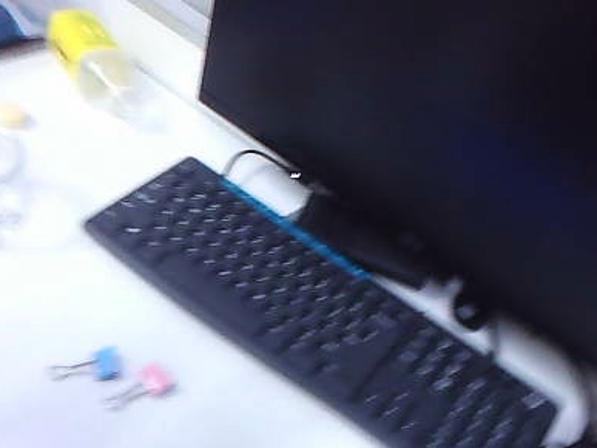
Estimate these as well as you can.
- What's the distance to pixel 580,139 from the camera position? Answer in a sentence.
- From the viewpoint of this photo, pixel 580,139 is 49.9 cm away.
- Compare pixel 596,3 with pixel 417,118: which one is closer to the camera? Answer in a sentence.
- Looking at pixel 596,3 and pixel 417,118, the camera sits closer to pixel 596,3.
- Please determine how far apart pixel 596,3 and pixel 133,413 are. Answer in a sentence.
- Pixel 596,3 and pixel 133,413 sit about 43.9 cm from each other.
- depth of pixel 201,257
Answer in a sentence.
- The photo places pixel 201,257 at a depth of 64.6 cm.
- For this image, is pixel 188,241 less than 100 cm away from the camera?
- Yes
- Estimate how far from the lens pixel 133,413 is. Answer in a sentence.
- From where the picture was taken, pixel 133,413 is about 53.7 cm away.
